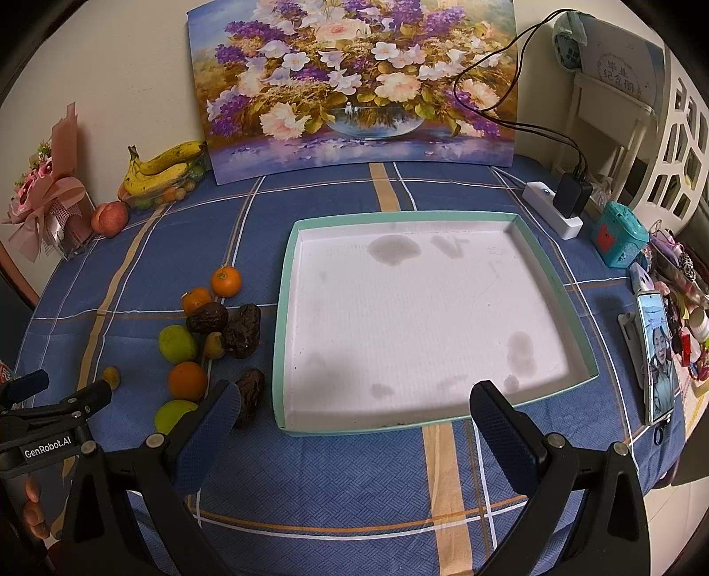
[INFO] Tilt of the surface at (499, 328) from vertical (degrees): 90
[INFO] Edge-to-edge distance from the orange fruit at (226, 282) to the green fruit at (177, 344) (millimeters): 54
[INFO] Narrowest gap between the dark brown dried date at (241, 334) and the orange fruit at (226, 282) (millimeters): 30
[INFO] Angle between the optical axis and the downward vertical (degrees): 38
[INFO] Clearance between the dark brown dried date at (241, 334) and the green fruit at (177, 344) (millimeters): 29
